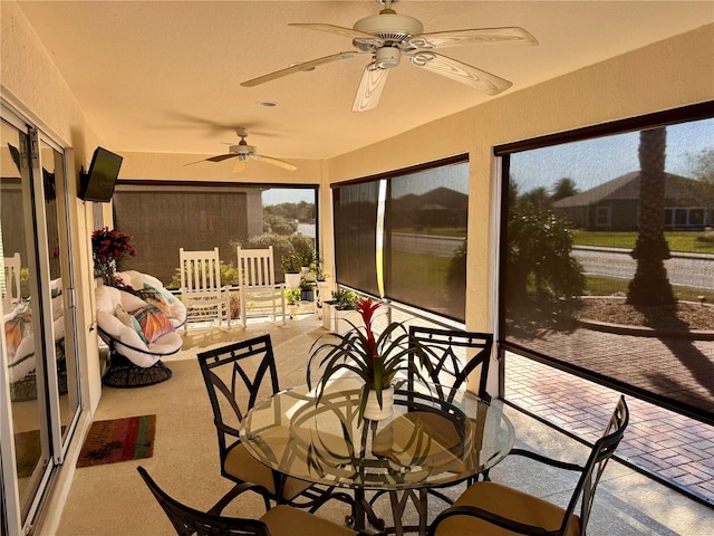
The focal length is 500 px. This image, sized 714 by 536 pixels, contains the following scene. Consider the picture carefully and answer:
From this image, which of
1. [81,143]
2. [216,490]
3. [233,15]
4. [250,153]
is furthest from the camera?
[250,153]

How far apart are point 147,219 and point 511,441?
5.99 meters

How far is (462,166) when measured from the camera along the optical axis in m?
4.21

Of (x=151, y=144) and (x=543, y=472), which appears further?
(x=151, y=144)

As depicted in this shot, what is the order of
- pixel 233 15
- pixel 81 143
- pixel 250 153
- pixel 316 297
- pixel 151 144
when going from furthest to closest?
pixel 316 297
pixel 151 144
pixel 250 153
pixel 81 143
pixel 233 15

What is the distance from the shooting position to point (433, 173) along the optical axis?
185 inches

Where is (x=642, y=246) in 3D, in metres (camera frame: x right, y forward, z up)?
(1.57, 2.73, 0.12)

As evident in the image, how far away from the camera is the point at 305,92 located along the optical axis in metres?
3.39

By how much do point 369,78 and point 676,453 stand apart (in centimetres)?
281

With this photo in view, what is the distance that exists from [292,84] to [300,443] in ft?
7.23

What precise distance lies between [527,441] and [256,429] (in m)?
2.01

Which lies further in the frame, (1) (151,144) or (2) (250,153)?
(1) (151,144)

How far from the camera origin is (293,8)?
2.05 metres

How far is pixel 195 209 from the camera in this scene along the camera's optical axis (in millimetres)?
7008

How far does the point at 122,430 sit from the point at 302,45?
2.98m

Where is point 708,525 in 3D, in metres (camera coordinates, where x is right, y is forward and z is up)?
(1.74, 2.44, -1.27)

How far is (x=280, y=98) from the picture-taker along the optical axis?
3.57m

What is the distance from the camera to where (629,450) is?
10.2 ft

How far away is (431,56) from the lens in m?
1.86

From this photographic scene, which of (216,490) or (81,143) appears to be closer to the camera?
(216,490)

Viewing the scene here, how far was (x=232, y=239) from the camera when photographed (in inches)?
284

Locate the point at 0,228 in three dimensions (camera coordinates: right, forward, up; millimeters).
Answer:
(-1473, 2047, 164)

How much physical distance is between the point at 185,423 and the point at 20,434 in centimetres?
161
